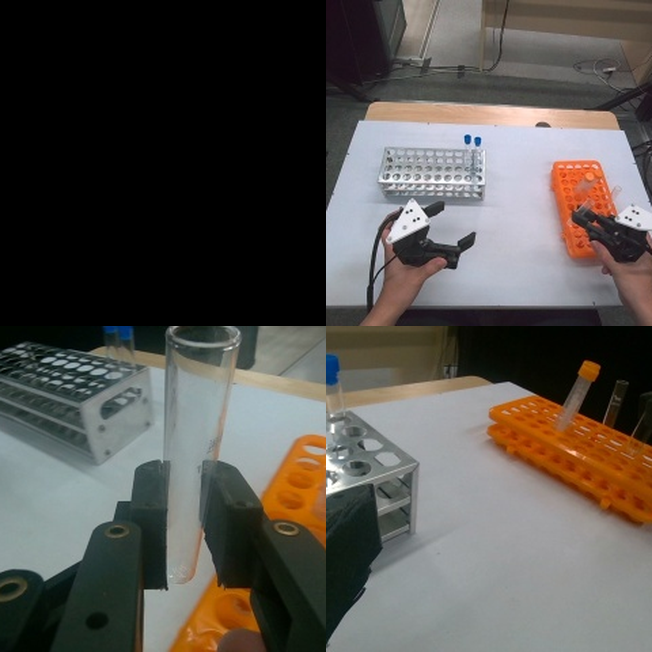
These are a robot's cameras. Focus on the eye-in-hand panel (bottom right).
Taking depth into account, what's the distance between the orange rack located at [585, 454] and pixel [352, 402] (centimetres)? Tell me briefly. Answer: The orange rack located at [585, 454] and pixel [352, 402] are 38.1 cm apart.
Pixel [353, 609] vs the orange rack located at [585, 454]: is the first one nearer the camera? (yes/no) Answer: yes
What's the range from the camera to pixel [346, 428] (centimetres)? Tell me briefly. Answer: Seen from the camera, pixel [346, 428] lies at a depth of 24.2 cm.
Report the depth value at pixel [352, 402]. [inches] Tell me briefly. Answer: In this image, the depth of pixel [352, 402] is roughly 19.1 in.
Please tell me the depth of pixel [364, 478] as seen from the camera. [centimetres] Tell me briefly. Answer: Pixel [364, 478] sits 19.6 cm from the camera.
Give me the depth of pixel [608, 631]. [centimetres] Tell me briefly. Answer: Pixel [608, 631] sits 22.1 cm from the camera.
